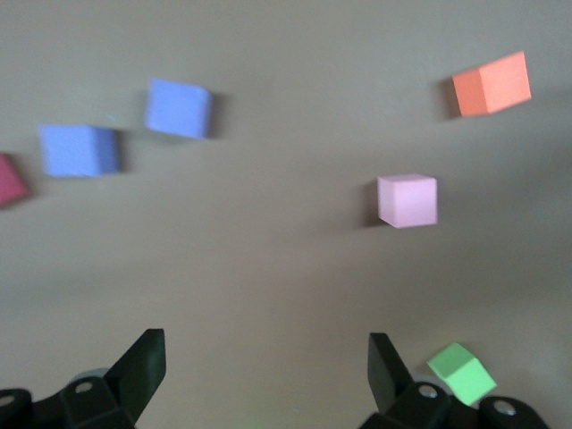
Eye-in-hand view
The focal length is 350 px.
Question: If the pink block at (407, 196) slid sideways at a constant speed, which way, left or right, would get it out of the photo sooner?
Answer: right

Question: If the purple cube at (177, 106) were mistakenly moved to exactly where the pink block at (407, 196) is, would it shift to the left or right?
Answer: right

